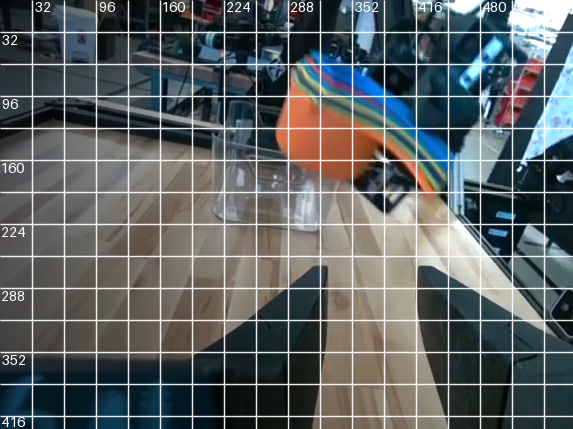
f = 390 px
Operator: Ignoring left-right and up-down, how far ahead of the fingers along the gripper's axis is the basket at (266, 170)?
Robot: Approximately 370 mm.
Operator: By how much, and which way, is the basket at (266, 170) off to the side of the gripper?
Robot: Left: 105 mm.
